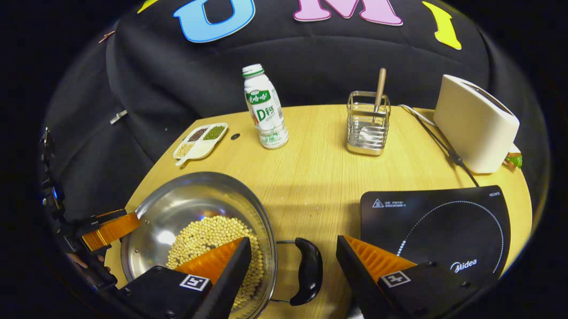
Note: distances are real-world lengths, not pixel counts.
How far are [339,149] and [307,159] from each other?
7.2 centimetres

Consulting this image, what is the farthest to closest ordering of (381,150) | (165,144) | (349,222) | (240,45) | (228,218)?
(165,144)
(240,45)
(381,150)
(228,218)
(349,222)

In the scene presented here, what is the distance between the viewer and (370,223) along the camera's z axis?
0.164 metres

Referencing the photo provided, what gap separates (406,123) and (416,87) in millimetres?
306

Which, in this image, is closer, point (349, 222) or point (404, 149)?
point (349, 222)

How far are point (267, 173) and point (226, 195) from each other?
0.111 metres

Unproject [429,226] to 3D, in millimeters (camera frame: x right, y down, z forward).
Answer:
(168, 87, 130)

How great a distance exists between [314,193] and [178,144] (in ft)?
1.783

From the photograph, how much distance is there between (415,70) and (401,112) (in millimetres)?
266

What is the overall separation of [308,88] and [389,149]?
41.6cm

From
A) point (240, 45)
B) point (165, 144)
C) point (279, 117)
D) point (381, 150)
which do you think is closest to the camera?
point (381, 150)

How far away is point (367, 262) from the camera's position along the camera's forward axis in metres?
0.085

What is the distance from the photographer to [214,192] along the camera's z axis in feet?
0.839

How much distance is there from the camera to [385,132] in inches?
10.62

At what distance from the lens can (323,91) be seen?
1.930 feet

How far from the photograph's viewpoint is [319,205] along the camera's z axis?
0.255 meters

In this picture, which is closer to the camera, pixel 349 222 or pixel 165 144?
pixel 349 222

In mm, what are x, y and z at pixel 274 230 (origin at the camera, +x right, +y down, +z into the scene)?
(-16, 120, 239)

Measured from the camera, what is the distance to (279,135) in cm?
37.7

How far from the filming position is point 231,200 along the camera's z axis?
24.4 centimetres

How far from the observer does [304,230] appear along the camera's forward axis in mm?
228

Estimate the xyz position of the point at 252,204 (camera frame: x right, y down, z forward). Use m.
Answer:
(-0.041, 0.065, 0.209)

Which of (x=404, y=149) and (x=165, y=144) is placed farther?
(x=165, y=144)
